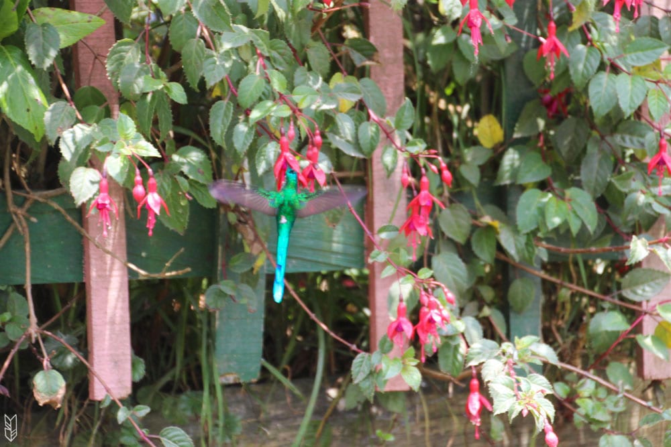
Estimate depth: the green hummingbird at (284, 210).
1.22 metres
Let me know the depth of the flower cluster at (421, 212).
1.20 metres
What depth does the camera see the green leaf at (68, 23) at?
1.13 metres
So which is further, point (529, 179) or point (223, 50)?
Point (529, 179)
